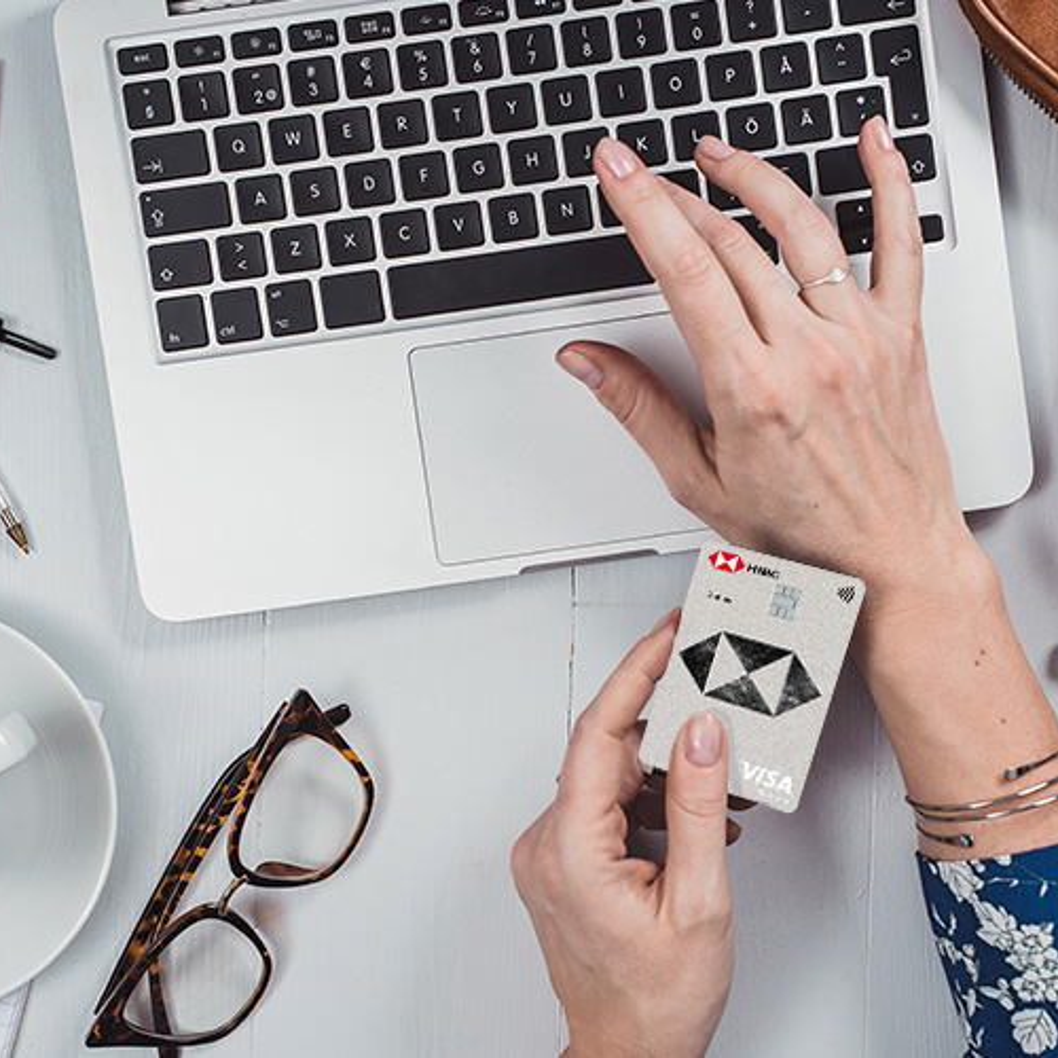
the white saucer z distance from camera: 21.7in.
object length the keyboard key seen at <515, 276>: 3.4in.
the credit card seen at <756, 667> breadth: 2.0in.
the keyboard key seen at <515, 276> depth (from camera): 20.9in.
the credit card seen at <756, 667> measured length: 2.9in.
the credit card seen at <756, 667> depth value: 19.1in.
